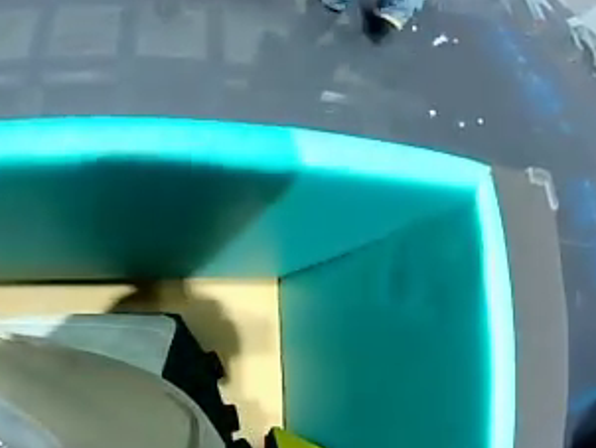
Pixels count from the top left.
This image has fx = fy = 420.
<question>Would the point at 450,249 be more than 190 mm from the camera in this shot?
[A] No [B] Yes</question>
<answer>A</answer>
<question>What's the camera's distance to the point at 154,172?
[A] 36 mm [B] 71 mm</question>
<answer>B</answer>
<question>Estimate the real-world distance between the point at 40,310 and the point at 439,164.
[A] 357 mm [B] 81 mm [C] 39 mm [D] 171 mm</question>
<answer>D</answer>
